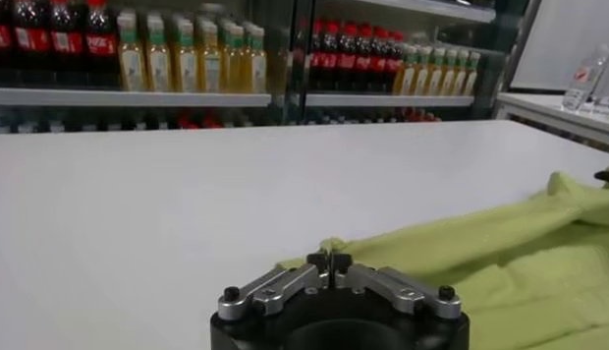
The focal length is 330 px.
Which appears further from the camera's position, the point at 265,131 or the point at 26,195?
the point at 265,131

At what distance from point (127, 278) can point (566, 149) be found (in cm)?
88.3

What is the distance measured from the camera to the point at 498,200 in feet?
1.478

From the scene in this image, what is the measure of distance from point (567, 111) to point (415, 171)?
39.93 inches

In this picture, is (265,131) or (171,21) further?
(171,21)

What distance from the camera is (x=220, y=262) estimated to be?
0.901ft

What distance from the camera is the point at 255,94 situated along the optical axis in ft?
3.485

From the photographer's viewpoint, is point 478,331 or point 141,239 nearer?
point 478,331

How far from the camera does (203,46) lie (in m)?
0.965

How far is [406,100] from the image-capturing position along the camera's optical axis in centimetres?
133.1

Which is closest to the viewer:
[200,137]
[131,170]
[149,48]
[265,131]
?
[131,170]

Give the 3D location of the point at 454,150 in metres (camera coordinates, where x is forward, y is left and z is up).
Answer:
(0.605, -0.282, 0.045)

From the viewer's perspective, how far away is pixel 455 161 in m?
0.560

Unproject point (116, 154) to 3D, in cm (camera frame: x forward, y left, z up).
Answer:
(42.0, 24.3, 2.6)

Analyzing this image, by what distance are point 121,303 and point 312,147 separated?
14.09 inches

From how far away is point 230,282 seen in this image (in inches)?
10.09

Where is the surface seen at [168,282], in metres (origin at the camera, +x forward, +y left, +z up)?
(0.248, 0.105, -0.083)

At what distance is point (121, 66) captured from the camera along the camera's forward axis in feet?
2.959

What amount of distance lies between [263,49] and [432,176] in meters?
0.773

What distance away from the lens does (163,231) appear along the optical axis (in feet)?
0.984

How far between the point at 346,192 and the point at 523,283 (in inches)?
8.14

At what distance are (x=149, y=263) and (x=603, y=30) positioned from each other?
3755 mm

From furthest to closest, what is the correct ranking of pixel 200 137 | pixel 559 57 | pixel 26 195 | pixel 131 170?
pixel 559 57 > pixel 200 137 > pixel 131 170 > pixel 26 195
